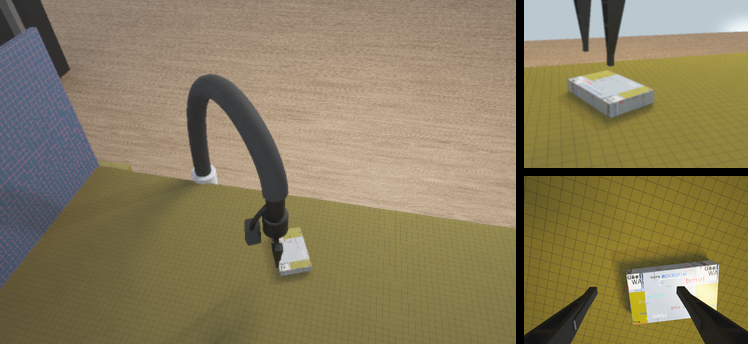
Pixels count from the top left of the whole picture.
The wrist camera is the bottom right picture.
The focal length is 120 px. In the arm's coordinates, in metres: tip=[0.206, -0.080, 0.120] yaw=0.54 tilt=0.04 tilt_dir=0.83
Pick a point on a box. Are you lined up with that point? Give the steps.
Box: at (661, 289)
Spot straight below the gripper: (634, 263)
Gap right in the picture: about 0.042 m
Gap up in the picture: about -0.038 m
Picture right, in the arm's axes = (cos(yaw), sin(yaw)) = (cos(0.54), sin(0.54)) = (0.858, 0.514)
Picture up, in the arm's axes = (-sin(yaw), cos(yaw)) = (-0.514, 0.858)
Move = gap right * picture right + gap up * picture up = 0.042 * (0.858, 0.514) + (-0.038) * (-0.514, 0.858) = (0.056, -0.011) m
Target = tip + move = (0.206, -0.080) + (0.056, -0.011) = (0.262, -0.091) m
Distance to move = sqrt(0.056^2 + (-0.011)^2) = 0.057 m
Lined up (within 0.02 m)? 0.057 >= 0.02, so no
